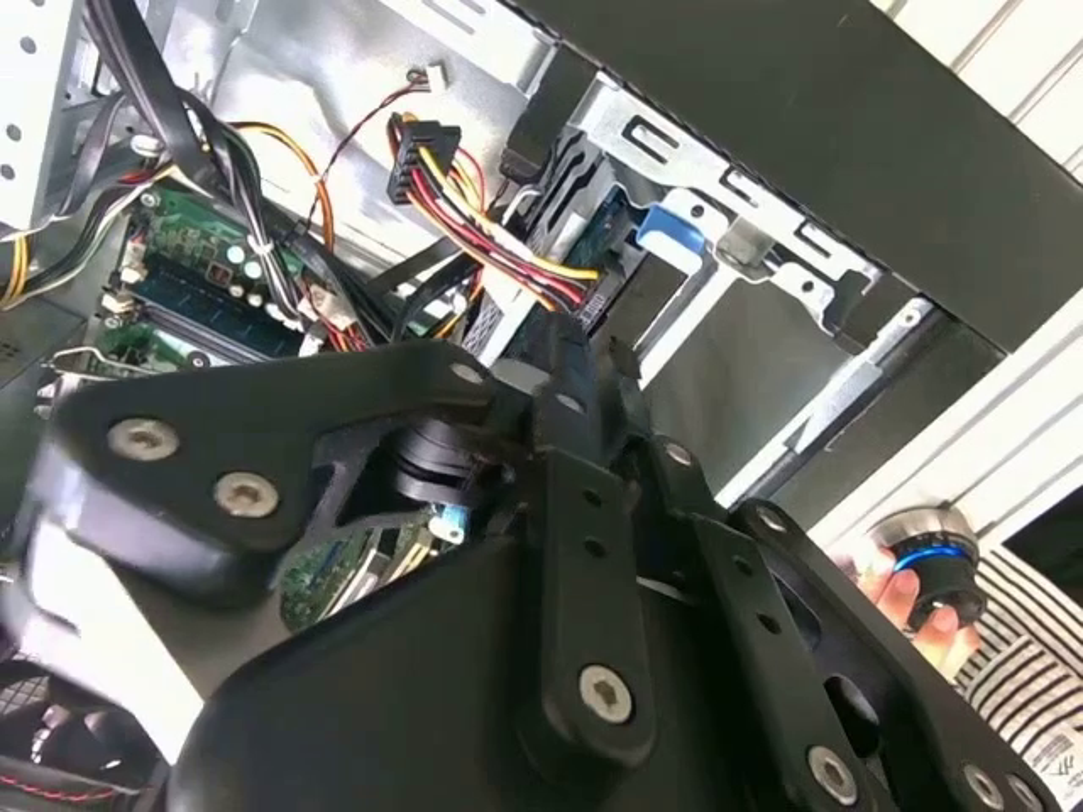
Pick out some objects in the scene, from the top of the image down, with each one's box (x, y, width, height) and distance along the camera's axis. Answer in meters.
1. black power connector: [388, 115, 74, 90], 0.176 m
2. multicolored wire bundle: [388, 115, 211, 196], 0.176 m
3. green motherboard: [117, 189, 186, 173], 0.318 m

